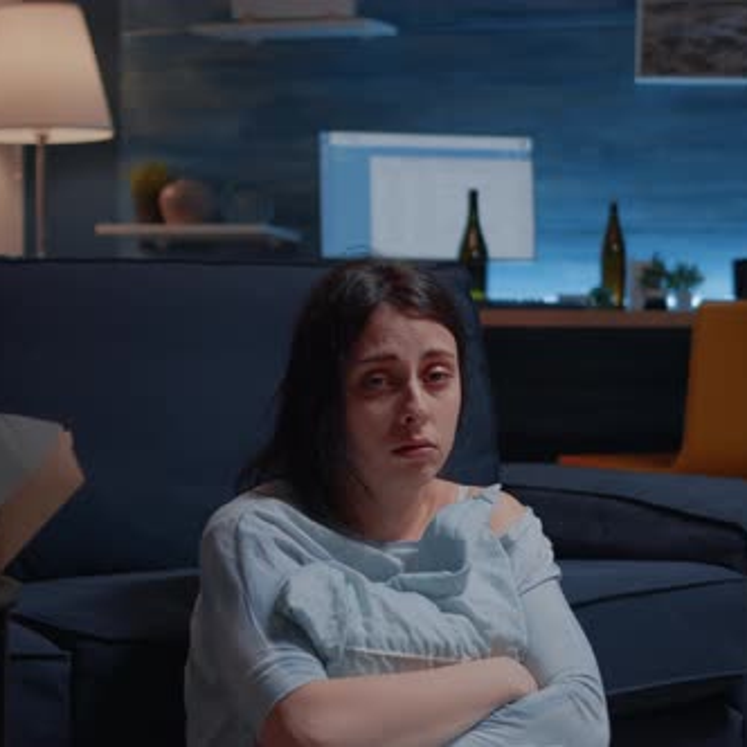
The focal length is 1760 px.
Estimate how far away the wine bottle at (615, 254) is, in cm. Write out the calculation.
Opposite edges: (613, 200), (613, 306)
Actual size ≈ 28.9 cm
Size in pixels = 306 − 200 = 106 px
Distance = focal length × actual size ÷ size in pixels = 1760 × 28.9 ÷ 106 = 479.8 cm
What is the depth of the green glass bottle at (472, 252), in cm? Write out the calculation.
Opposite edges: (474, 188), (474, 300)
Actual size ≈ 30.2 cm
Size in pixels = 300 − 188 = 112 px
Distance = focal length × actual size ÷ size in pixels = 1760 × 30.2 ÷ 112 = 474.6 cm
